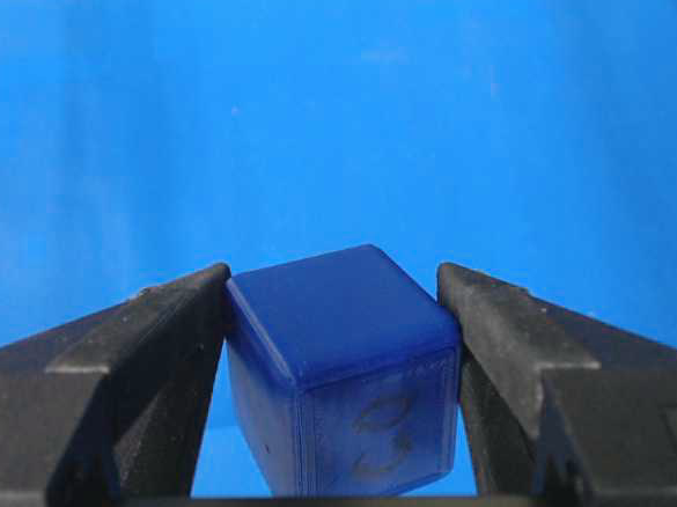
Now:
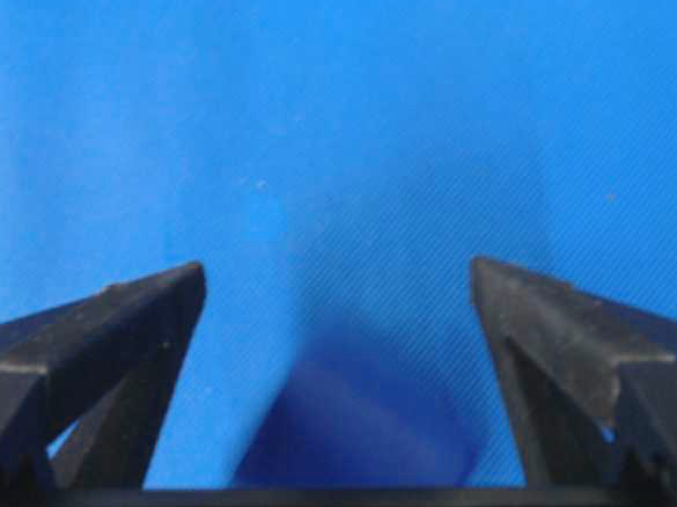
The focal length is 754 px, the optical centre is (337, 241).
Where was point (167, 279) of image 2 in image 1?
on the gripper
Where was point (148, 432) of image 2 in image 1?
on the gripper
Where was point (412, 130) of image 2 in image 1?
[326, 182]
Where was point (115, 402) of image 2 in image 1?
on the gripper
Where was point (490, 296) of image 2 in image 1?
on the gripper
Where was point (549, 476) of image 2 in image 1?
on the gripper
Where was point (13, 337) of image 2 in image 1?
on the gripper
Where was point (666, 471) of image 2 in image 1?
on the gripper
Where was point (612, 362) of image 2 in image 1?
on the gripper
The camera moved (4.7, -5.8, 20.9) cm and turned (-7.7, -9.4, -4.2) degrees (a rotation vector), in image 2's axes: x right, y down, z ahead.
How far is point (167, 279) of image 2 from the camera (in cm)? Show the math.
Same point in image 1: it moves with the camera, so can't triangulate
Depth ≈ 14.2 cm
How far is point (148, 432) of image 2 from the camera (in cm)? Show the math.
Same point in image 1: it moves with the camera, so can't triangulate
Depth ≈ 13.5 cm
